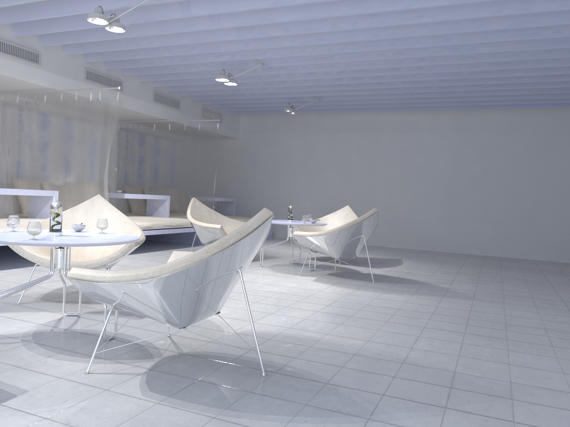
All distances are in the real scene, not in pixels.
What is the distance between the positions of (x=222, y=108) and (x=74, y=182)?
14.3 ft

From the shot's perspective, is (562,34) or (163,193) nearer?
(562,34)

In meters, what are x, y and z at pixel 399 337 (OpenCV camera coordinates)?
(0.70, 0.75, 2.99)

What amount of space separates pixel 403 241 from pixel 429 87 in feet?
10.1

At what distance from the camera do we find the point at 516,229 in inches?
329

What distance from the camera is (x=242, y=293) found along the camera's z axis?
13.4ft

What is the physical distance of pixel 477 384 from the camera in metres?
2.26

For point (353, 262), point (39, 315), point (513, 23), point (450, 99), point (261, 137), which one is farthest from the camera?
point (261, 137)

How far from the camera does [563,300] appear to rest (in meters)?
4.56

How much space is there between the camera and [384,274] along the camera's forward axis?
18.3 feet

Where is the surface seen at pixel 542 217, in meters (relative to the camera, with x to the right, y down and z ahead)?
(4.28, 0.06, 8.21)

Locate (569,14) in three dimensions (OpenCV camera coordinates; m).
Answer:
(2.48, -1.74, 4.29)

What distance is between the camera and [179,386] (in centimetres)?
206

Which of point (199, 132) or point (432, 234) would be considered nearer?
point (199, 132)

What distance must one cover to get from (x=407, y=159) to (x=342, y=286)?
5013mm

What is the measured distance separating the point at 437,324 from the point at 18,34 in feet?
17.4

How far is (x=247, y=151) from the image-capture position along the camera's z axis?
408 inches

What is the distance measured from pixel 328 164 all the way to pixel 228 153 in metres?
2.27

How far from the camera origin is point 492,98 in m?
7.44

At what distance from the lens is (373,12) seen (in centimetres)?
427

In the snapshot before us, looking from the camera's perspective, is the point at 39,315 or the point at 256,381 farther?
the point at 39,315

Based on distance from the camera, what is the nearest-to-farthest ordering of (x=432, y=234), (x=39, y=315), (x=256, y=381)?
(x=256, y=381), (x=39, y=315), (x=432, y=234)

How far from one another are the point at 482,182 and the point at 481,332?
5.93m
